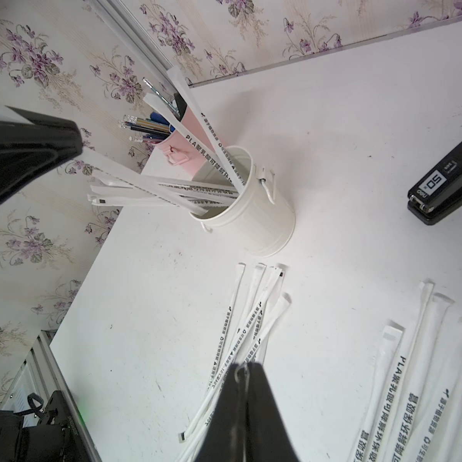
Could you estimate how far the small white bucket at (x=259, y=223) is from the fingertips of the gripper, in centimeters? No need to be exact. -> 21
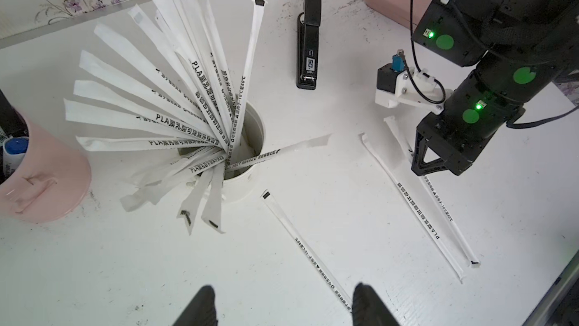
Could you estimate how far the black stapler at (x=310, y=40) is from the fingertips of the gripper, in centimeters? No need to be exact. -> 40
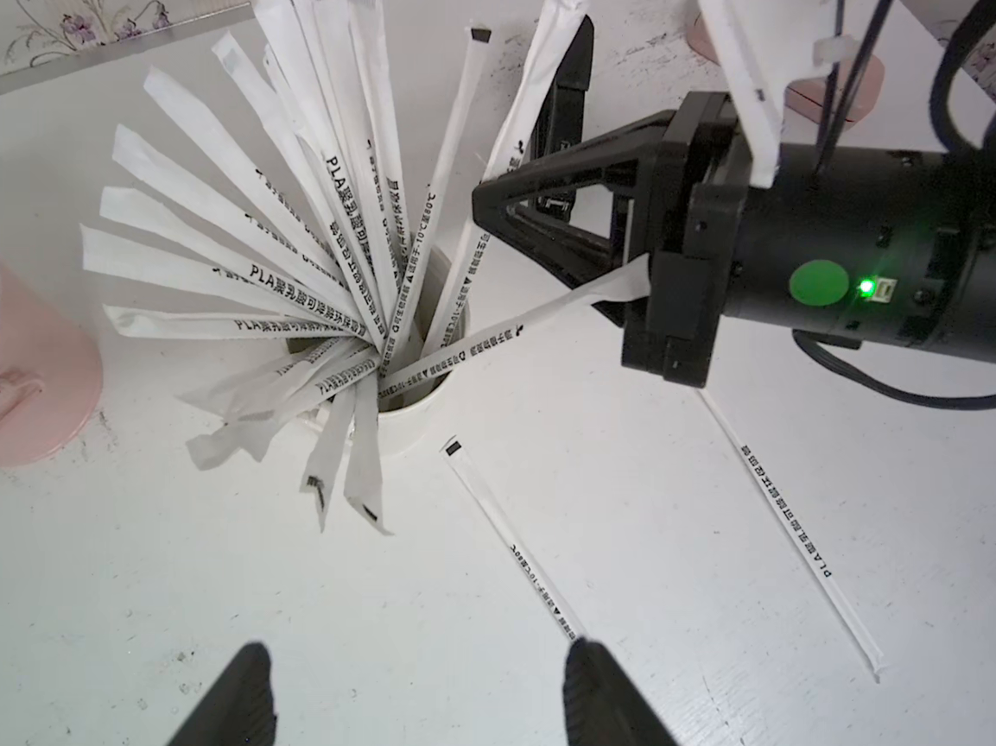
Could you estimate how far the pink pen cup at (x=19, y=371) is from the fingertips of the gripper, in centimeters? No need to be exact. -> 28
